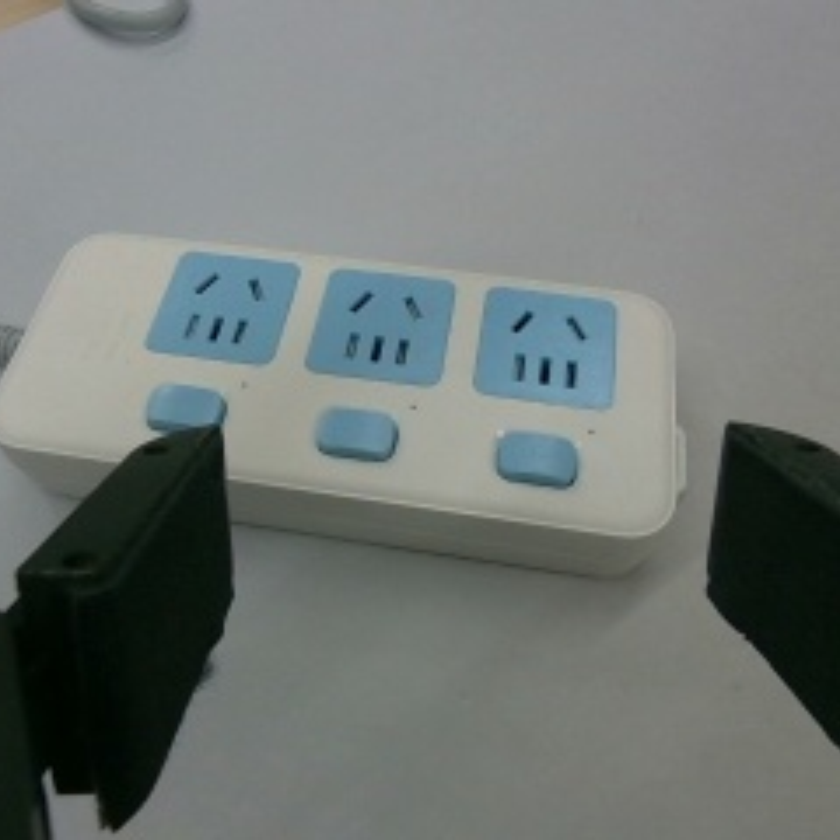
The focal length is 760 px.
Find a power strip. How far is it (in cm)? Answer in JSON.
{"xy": [442, 404], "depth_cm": 18.3}
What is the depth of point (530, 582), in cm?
19.2
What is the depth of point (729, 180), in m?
0.267
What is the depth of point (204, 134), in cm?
27.8
